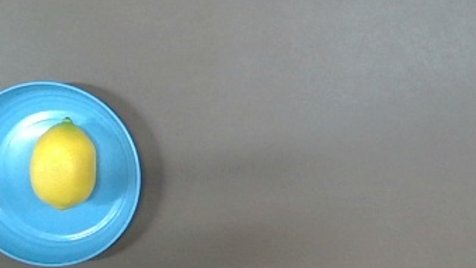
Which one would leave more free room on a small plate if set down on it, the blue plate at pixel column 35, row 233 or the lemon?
The lemon.
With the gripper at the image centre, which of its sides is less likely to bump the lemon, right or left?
Right.
